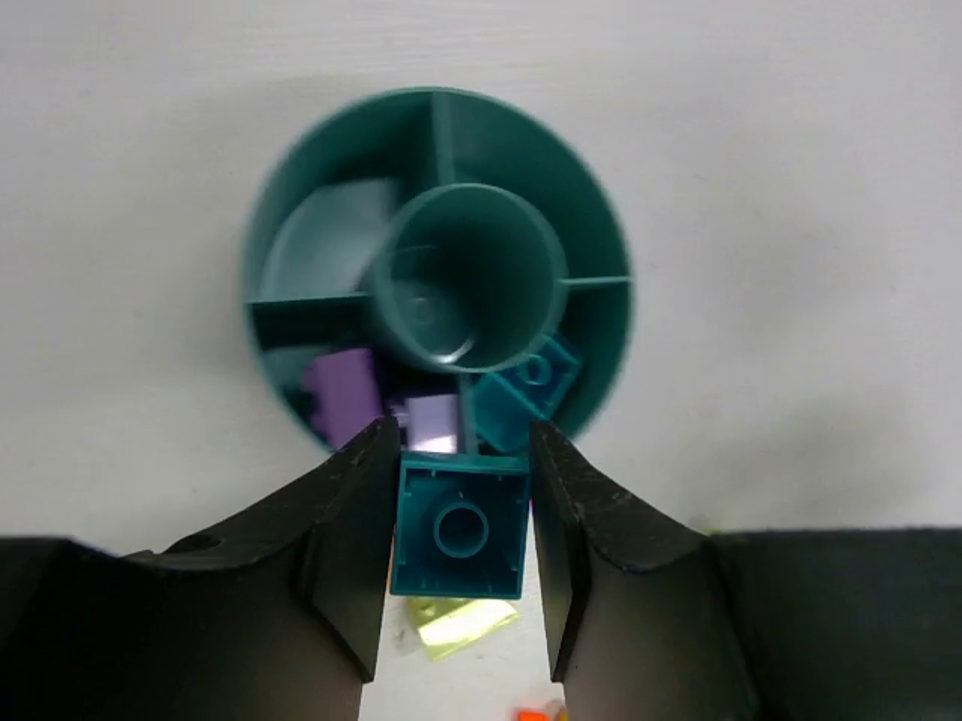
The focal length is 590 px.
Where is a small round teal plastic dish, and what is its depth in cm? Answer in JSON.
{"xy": [432, 194], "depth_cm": 18.5}
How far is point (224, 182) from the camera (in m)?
0.278
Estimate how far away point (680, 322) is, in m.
0.353
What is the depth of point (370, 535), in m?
0.110
